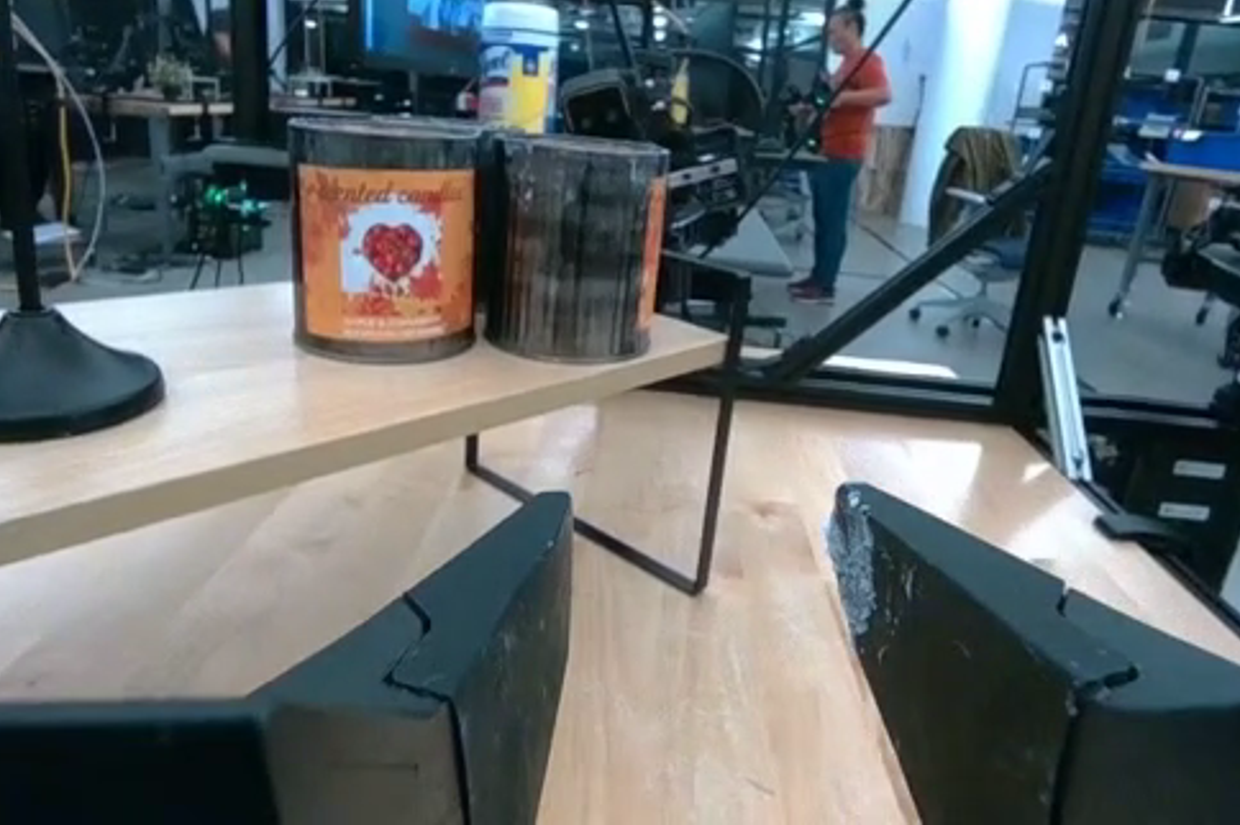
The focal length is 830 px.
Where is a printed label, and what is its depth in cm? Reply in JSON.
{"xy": [385, 219], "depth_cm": 31.1}
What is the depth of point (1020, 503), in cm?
60.7
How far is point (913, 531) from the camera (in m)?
0.088
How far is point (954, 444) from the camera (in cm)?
71.2
